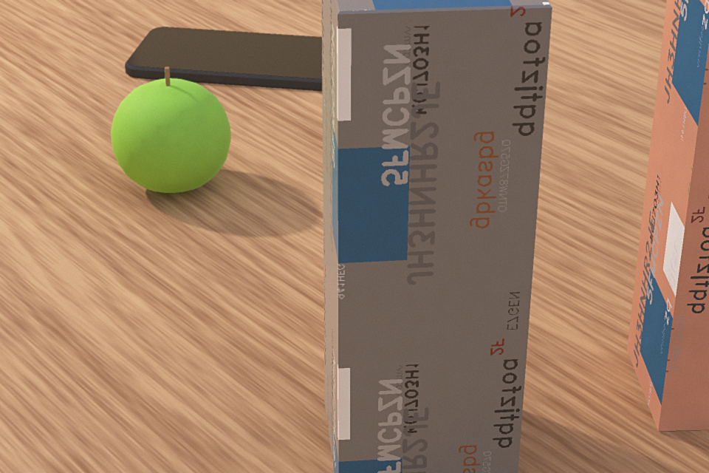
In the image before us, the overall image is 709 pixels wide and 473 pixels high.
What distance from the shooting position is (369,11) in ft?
1.564

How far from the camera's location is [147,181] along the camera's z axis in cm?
78.2

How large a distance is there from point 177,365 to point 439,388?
15.5cm

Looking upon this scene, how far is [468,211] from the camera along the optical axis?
20.33 inches

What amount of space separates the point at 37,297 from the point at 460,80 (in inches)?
11.82

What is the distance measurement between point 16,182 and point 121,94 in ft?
0.414

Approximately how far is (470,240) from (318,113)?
0.387 meters

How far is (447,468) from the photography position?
1.876 ft

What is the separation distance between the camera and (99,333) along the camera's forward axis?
683 millimetres

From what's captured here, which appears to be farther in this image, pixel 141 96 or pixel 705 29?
pixel 141 96

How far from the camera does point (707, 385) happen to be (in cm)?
60.7

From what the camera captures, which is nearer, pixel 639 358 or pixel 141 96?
pixel 639 358

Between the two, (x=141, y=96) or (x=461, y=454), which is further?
(x=141, y=96)

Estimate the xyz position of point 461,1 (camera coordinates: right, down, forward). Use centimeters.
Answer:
(3.5, -7.8, 48.4)

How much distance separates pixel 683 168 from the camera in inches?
22.43

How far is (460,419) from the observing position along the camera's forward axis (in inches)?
22.08

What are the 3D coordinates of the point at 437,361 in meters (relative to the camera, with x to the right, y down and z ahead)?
(0.031, 0.047, 0.547)
